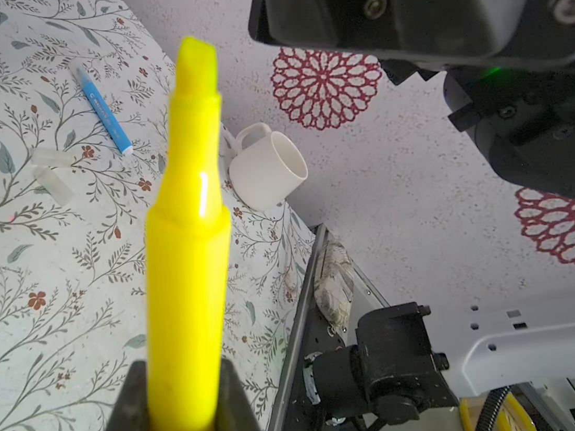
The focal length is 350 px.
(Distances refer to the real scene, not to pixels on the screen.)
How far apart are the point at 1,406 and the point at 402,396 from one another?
1.091 ft

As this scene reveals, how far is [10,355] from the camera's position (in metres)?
0.202

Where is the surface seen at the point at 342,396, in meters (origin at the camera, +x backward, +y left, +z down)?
(-0.411, -0.049, 0.174)

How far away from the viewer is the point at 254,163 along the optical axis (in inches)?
19.93

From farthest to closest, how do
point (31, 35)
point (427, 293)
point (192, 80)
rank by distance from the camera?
point (427, 293), point (31, 35), point (192, 80)

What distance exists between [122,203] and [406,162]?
48.0 centimetres

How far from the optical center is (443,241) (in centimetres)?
69.7

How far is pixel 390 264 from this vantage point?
2.414 ft

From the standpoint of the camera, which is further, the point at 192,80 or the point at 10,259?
the point at 10,259

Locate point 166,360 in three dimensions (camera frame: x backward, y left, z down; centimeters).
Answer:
(-6.3, 2.2, 2.5)

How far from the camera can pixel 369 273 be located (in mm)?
754

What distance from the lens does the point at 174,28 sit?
609 mm

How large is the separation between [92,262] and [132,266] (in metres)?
0.040

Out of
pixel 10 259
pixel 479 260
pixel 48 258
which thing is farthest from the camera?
pixel 479 260

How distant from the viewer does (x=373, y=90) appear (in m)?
0.607

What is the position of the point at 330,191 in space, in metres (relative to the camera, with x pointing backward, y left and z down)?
(-0.695, -0.071, -0.044)

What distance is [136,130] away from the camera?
1.300 feet

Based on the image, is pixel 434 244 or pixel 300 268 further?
pixel 434 244

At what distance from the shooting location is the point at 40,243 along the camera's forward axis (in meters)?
0.246

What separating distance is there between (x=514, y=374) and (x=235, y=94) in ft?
1.699

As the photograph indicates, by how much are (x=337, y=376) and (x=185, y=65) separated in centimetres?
40.6

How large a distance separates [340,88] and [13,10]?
1.608 ft
